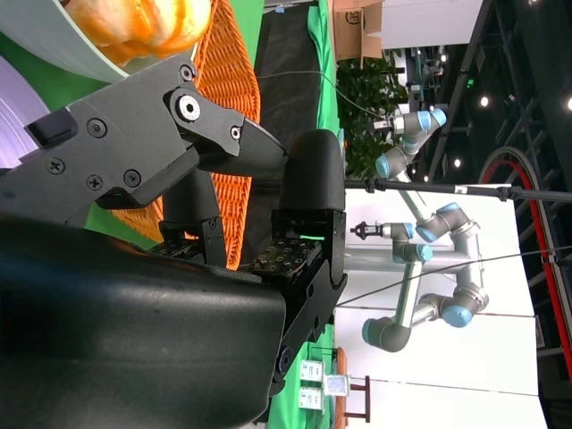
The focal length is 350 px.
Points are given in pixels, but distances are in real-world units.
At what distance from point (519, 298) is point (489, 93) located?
3.980m

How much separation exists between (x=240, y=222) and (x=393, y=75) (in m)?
4.521

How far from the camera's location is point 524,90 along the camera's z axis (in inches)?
158.77

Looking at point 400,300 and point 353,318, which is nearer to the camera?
point 400,300

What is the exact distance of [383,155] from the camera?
5.603 feet

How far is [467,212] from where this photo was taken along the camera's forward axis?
1944 mm

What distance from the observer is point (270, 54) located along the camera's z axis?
1.204 m

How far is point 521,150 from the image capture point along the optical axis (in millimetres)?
4177

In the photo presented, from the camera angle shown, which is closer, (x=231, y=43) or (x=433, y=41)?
(x=231, y=43)

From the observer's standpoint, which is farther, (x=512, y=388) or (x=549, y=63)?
(x=549, y=63)

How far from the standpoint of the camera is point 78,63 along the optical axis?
0.655 feet

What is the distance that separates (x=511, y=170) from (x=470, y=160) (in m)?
1.097

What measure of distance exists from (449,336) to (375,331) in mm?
593

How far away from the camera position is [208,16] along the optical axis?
0.804ft

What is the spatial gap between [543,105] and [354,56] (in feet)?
8.373

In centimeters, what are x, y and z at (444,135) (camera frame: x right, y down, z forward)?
(250.7, -127.2, 561.1)

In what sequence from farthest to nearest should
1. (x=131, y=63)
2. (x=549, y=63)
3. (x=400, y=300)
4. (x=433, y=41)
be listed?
1. (x=549, y=63)
2. (x=433, y=41)
3. (x=400, y=300)
4. (x=131, y=63)

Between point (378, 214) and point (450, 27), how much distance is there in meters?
1.545

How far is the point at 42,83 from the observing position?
0.246 meters

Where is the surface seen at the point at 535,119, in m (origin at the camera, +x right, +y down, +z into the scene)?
(2.819, -1.084, 3.939)

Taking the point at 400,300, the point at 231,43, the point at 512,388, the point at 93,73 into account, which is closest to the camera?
the point at 93,73

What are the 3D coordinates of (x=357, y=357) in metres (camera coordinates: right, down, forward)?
(0.362, 0.780, 1.876)

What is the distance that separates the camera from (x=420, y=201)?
1740 millimetres
